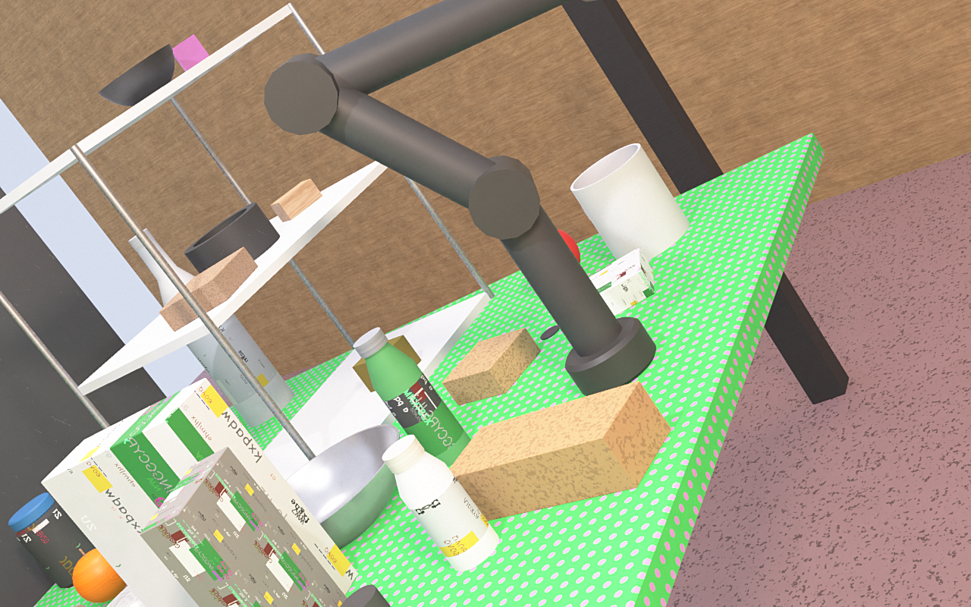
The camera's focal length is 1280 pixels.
How far from the box near (491, 366) is the jar near (51, 538)? Use a full sentence. -> The distance separating the jar near (51, 538) and the box near (491, 366) is roughly 2.2 feet.
So how far away from us is the box near (491, 366) in this picture? Use a full sentence. -> Relative to the camera, the box near (491, 366) sits at a depth of 4.1 feet.
the depth at the point at (582, 51)? Use a full sentence. -> The camera is separated from the point at (582, 51) by 13.2 feet.
What's the depth of the jar near (51, 538) in this frame? Use a full sentence. -> The z-distance from the camera to the jar near (51, 538) is 5.2 feet.
Let me know how far beyond the point at (639, 215) the point at (913, 196) sits along the viewing direction. Use a full sentence. -> The depth offset of the point at (913, 196) relative to the point at (639, 215) is 7.0 feet.
